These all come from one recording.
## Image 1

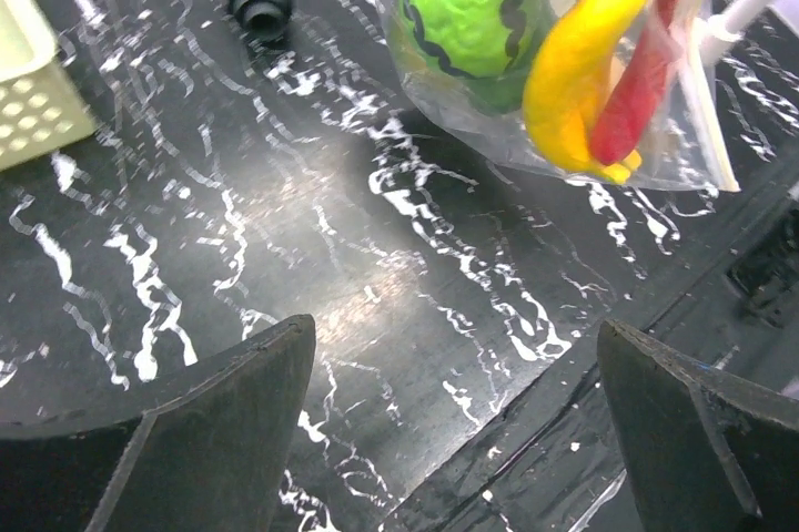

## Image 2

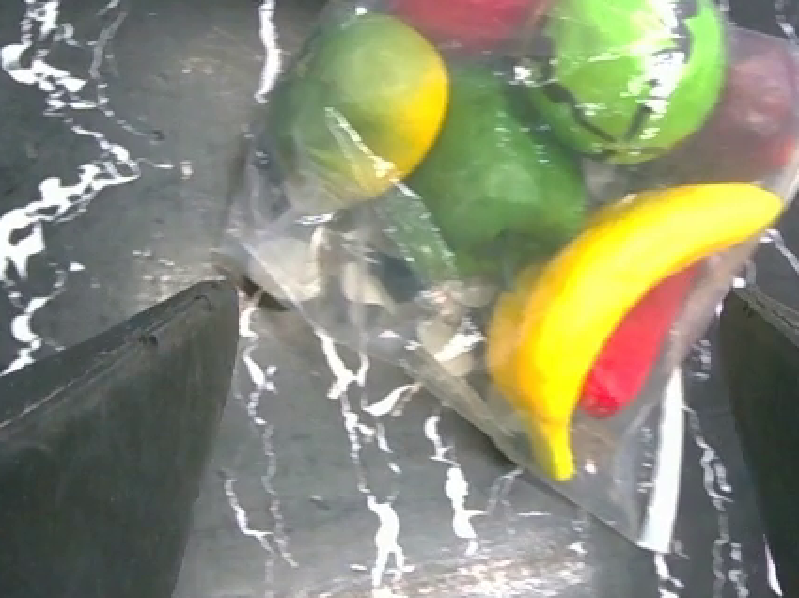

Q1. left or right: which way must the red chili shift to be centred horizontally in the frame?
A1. Left

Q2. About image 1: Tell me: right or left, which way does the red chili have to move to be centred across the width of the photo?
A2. Left

